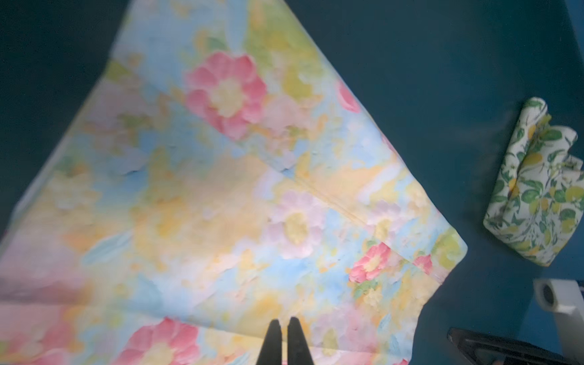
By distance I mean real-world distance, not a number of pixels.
Going straight from pixel (43,218) to pixel (224,86) covers 12.2 cm.
Going straight from pixel (87,42) to pixel (195,199) covers 9.6 cm.
Going straight from pixel (268,153) to pixel (343,205) covers 8.5 cm.
The z-distance from the camera to pixel (195,199) is 14.9 cm.
